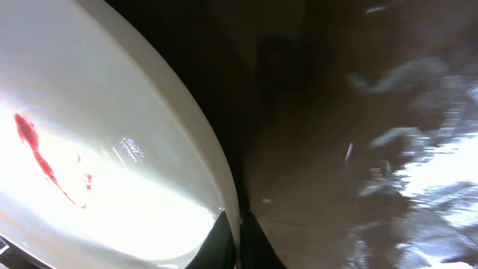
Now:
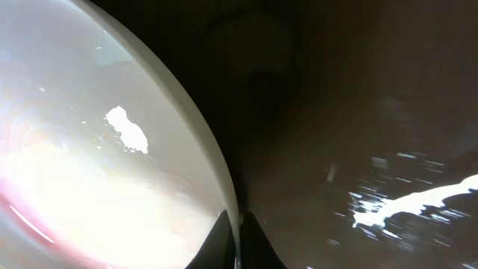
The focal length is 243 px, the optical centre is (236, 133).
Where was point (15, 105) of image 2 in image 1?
out of view
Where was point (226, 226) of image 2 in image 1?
on the gripper
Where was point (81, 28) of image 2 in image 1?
out of view
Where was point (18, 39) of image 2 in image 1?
out of view
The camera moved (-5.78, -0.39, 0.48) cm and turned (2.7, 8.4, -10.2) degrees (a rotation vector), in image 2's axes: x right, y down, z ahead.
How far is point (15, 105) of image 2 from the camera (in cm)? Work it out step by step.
In image 1: out of view, so can't triangulate
Depth ≈ 11.2 cm
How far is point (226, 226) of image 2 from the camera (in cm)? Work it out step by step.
In image 1: it moves with the camera, so can't triangulate
Depth ≈ 7.7 cm
